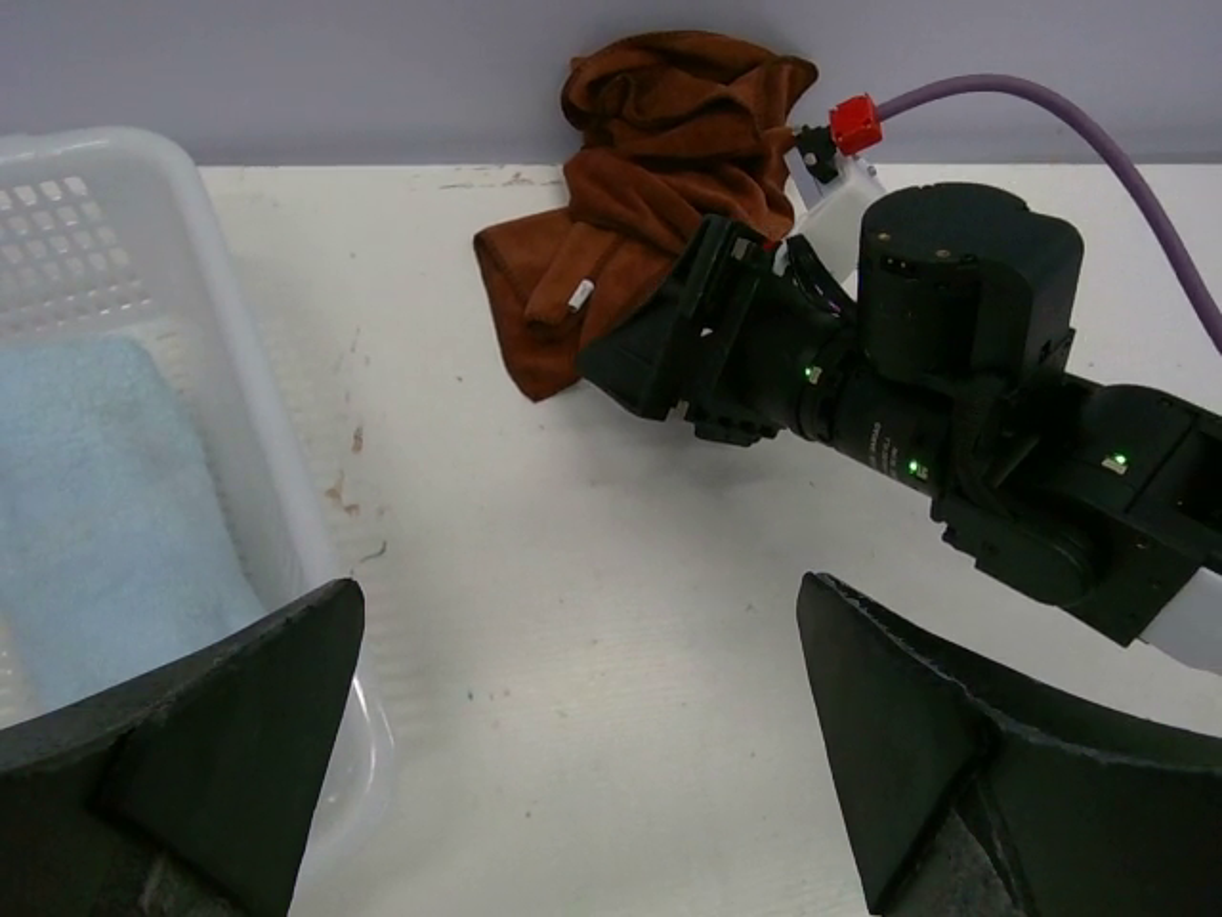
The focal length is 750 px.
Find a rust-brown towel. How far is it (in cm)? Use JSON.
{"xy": [680, 113], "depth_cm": 45.0}
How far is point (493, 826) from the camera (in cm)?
35.4
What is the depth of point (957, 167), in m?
0.589
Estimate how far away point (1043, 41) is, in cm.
51.7
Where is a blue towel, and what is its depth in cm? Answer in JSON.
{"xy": [121, 574], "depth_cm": 30.1}
